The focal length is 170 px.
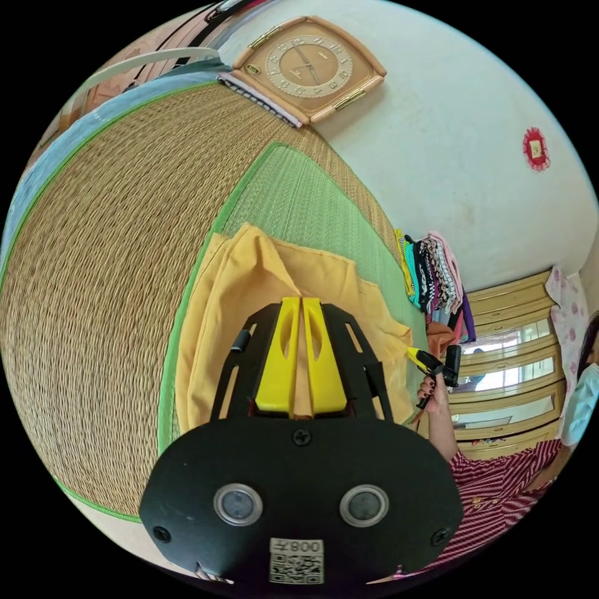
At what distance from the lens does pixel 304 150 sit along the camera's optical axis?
508 mm

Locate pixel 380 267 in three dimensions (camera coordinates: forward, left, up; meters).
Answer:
(0.767, -0.363, 0.173)

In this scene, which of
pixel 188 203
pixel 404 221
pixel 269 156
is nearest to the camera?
pixel 188 203

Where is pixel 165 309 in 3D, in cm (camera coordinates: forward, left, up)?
(18.5, 17.7, -0.7)

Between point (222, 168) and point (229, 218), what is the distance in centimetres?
13.2

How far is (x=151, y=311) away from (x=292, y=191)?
16.73 inches

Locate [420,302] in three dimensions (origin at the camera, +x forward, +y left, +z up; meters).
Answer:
(1.071, -0.828, 0.009)

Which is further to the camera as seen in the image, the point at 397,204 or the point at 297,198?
the point at 397,204

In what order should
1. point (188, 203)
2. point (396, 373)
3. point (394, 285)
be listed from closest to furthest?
point (188, 203) < point (396, 373) < point (394, 285)

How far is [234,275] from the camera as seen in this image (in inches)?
8.53

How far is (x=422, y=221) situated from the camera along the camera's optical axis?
1060 millimetres

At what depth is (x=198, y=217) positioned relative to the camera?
0.763 ft

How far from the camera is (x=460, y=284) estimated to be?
2.681ft

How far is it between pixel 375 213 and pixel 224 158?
89.1 cm

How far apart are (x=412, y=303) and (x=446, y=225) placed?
0.70 meters

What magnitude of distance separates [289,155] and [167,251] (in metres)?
0.49

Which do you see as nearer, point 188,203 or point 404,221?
point 188,203

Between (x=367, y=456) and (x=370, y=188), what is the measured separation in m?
1.26

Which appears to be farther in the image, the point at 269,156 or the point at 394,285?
the point at 394,285

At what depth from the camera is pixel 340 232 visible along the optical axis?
1.814 feet

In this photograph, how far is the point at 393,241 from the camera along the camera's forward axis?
107.7 centimetres

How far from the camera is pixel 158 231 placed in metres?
0.19

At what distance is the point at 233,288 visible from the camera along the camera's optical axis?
21.5 cm
